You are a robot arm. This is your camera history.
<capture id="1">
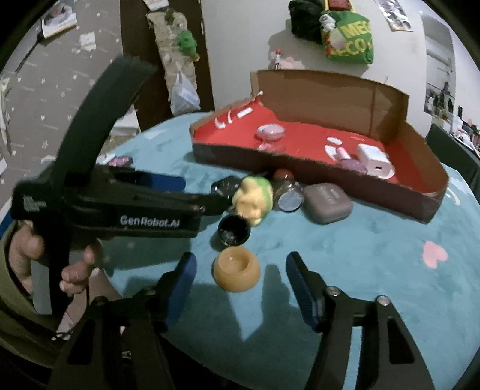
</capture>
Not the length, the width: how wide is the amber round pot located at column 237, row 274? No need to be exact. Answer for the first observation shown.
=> Looks like 4 cm.
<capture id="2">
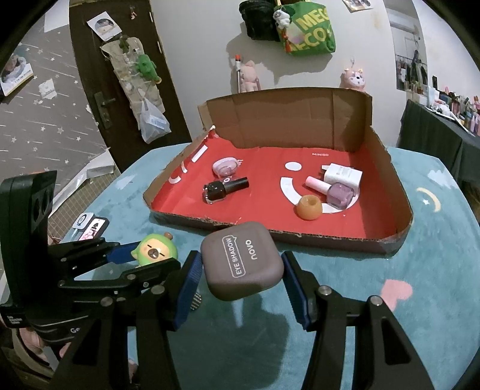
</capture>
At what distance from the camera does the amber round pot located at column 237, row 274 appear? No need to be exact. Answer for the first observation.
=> 12 cm, roughly.
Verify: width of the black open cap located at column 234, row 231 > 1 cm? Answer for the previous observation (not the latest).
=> yes
